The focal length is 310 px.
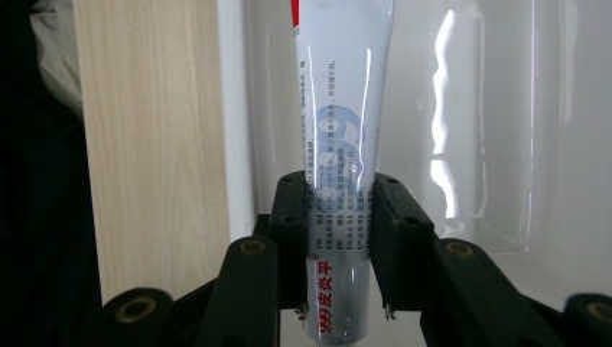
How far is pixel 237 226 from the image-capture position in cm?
22.4

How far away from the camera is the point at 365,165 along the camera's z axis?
93mm

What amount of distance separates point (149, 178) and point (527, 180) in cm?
26.4

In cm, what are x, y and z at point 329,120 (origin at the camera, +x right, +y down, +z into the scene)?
(0.7, -1.5, 9.0)

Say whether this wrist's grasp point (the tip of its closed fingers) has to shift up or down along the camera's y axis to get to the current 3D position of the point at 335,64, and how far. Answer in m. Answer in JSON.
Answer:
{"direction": "up", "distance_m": 0.039}

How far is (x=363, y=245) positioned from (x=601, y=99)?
0.22 meters

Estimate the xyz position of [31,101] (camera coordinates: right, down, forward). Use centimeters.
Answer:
(-24.2, -6.4, 27.5)

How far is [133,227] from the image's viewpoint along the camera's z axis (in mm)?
228

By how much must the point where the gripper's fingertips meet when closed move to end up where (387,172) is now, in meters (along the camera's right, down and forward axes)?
(0.048, -0.009, 0.103)

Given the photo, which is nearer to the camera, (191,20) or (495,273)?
(495,273)

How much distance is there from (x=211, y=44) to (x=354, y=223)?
0.18 metres

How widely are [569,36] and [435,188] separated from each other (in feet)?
0.42

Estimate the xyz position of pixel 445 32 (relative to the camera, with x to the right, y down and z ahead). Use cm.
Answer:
(9.3, -9.4, 20.6)

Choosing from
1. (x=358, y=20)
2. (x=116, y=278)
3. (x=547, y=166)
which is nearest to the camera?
(x=358, y=20)

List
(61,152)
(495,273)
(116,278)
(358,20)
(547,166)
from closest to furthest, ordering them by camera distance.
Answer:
(495,273), (358,20), (547,166), (116,278), (61,152)

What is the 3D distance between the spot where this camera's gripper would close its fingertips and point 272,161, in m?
0.11

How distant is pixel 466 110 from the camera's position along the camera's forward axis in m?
0.21

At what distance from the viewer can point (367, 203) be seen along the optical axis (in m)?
0.10

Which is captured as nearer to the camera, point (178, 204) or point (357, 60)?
point (357, 60)

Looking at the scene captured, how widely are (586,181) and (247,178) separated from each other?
231mm

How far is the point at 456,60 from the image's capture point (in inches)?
8.14

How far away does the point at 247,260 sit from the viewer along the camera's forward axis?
0.07m

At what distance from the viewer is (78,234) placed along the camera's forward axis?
294 mm

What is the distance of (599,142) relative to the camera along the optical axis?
8.17 inches

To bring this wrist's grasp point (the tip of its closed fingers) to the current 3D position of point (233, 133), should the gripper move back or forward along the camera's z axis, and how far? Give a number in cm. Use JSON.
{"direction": "forward", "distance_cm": 10.5}

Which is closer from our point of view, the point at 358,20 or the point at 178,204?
the point at 358,20

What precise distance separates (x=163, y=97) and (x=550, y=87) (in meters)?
0.26
